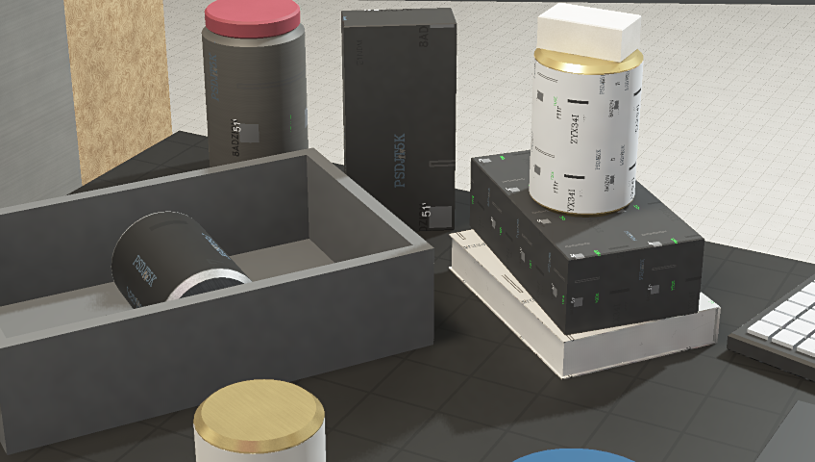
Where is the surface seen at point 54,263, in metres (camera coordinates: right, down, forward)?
(-0.259, 0.024, 1.149)

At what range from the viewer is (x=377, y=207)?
44.29 inches

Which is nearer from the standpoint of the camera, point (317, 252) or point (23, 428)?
point (23, 428)

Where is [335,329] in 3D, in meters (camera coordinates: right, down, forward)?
(-0.048, 0.066, 1.054)

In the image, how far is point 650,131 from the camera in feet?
10.631

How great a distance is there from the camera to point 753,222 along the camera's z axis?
9.324ft

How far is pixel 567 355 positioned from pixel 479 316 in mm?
103

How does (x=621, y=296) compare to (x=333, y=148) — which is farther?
(x=333, y=148)

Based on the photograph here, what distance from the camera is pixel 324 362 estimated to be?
106.0 cm

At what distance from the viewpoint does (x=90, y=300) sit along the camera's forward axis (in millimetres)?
1151

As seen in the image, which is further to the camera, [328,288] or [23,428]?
[328,288]

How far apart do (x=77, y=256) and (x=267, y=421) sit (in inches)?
16.45

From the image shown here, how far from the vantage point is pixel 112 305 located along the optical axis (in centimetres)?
114.4

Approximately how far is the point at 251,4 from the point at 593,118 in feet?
1.287

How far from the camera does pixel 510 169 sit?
1156 mm

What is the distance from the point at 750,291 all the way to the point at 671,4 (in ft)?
9.679

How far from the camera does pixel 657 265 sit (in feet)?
3.440
